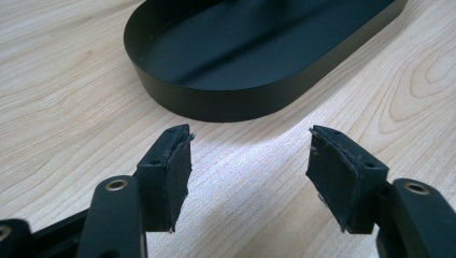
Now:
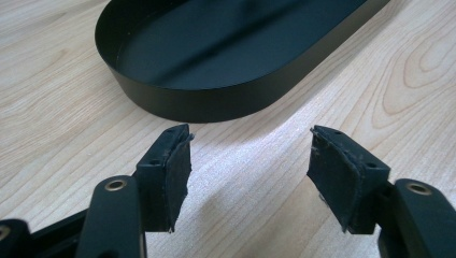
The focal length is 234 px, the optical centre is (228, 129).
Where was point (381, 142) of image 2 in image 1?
[387, 146]
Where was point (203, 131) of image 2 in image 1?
[220, 130]
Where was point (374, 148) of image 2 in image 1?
[380, 152]
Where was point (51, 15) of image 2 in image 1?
[78, 18]
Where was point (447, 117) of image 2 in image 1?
[451, 126]
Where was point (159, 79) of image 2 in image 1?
[179, 80]
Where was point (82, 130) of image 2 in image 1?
[107, 124]
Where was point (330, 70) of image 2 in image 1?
[340, 78]
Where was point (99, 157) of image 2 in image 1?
[123, 149]
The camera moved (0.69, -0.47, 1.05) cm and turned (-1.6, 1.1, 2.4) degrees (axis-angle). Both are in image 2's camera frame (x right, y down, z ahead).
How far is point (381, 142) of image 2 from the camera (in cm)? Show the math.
Match in image 1: (387, 146)
Lens distortion: small
Corrected for the turn = (387, 146) rotated by (1.6, -1.1, -2.4) degrees = (381, 133)
Shift in y = 133 − 142 = -9 px, too small to triangulate
Estimated depth ≈ 13.3 cm
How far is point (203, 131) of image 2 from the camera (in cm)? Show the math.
Match in image 1: (220, 130)
Lens distortion: small
Corrected for the turn = (220, 130) rotated by (1.6, -1.1, -2.4) degrees = (215, 124)
Shift in x = 215 − 203 = 12 px
Pixels from centre = 215 − 228 = -13 px
Depth = (focal length × move right − pixels from centre × move ahead) / shift = (234 × 0.69 − (-13) × 1.05) / 12 = (161.46 − (-13.65)) / 12 = 175.11 / 12 = 14.6 cm
